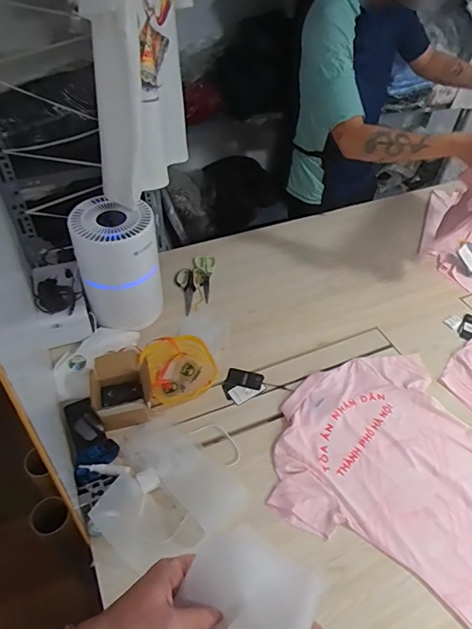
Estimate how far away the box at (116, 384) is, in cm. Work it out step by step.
Opposite edges: (119, 351), (119, 429)
Actual size ≈ 17.6 cm
Apparent size = 429 - 351 = 78 px
Focal length ≈ 440 px
Distance = focal length · actual size / apparent size = 440 · 17.6 / 78 = 99.3 cm
